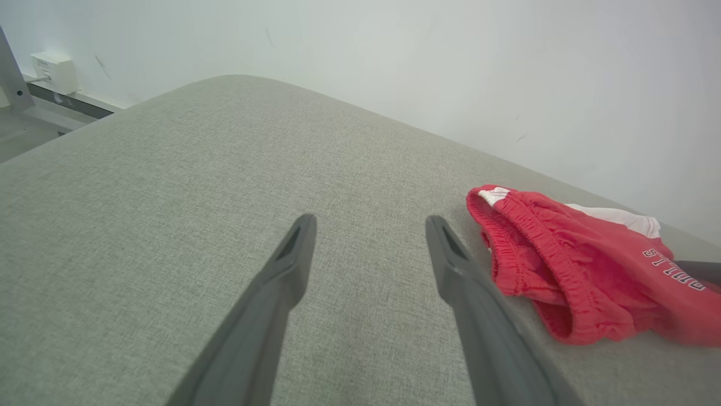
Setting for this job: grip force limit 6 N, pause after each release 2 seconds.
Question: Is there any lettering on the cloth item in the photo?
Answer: Yes, there is.

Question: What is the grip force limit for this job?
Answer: The grip force limit is 6 N.

Question: Tell me the distance from the viewpoint to the spot at [292, 175]. (in mm) Tell me briefly.
Answer: 250 mm or so.

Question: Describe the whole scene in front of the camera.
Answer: A red garment with white parts and pale lettering lies bunched up on the right side of a grey surface, with a dark object reaching in at the right edge. Two gripper fingers come up from the bottom, and a pale wall runs behind the surface. A small white box and part of a grey metal frame are at the top left.

Question: Which object, the spot at [369, 299] or the spot at [501, 130], has more distance to the camera? Tell me briefly.
Answer: That would be the spot at [501, 130].

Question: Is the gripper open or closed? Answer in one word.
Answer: Open

Question: Compared with the spot at [662, 22], is the garment at [562, 270] farther from the camera?
Answer: No.

